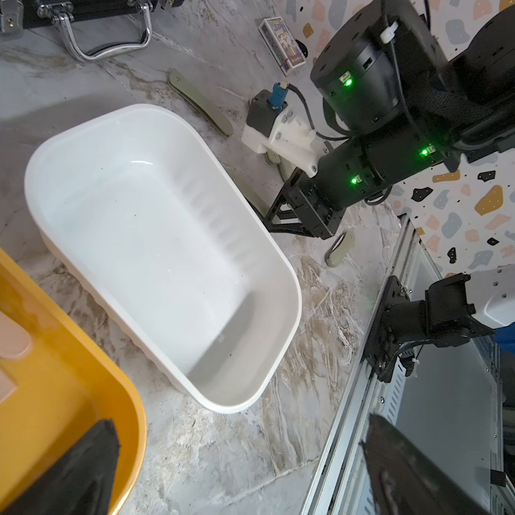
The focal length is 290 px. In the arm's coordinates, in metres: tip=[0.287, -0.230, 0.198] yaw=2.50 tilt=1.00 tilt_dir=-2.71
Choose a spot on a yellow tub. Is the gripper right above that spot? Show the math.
Yellow tub: at (120, 402)
Where the gripper would land: (132, 409)
Gap right in the picture ≈ -0.004 m
Gap up in the picture ≈ 0.003 m
Picture right, in the arm's axes = (cos(yaw), sin(yaw)) = (cos(2.50), sin(2.50)) = (-0.801, 0.598)
Picture up, in the arm's axes = (-sin(yaw), cos(yaw)) = (-0.598, -0.801)
Move = gap right × picture right + gap up × picture up = -0.004 × (-0.801, 0.598) + 0.003 × (-0.598, -0.801) = (0.001, -0.005) m
New position = tip + move = (0.287, -0.230) + (0.001, -0.005) = (0.288, -0.235) m
Length of the move = √(0.001² + (-0.005)²) = 0.005 m
Lined up (within 0.02 m)? 0.005 < 0.02, so yes
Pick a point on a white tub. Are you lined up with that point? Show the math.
White tub: at (290, 275)
Where the gripper would land: (132, 409)
Gap right in the picture ≈ 0.151 m
Gap up in the picture ≈ 0.114 m
Picture right, in the arm's axes = (cos(yaw), sin(yaw)) = (cos(2.50), sin(2.50)) = (-0.801, 0.598)
Picture up, in the arm's axes = (-sin(yaw), cos(yaw)) = (-0.598, -0.801)
Move = gap right × picture right + gap up × picture up = 0.151 × (-0.801, 0.598) + 0.114 × (-0.598, -0.801) = (-0.189, -0.001) m
New position = tip + move = (0.287, -0.230) + (-0.189, -0.001) = (0.098, -0.231) m
Length of the move = √((-0.189)² + (-0.001)²) = 0.189 m
Lined up (within 0.02 m)? 0.189 ≥ 0.02, so no
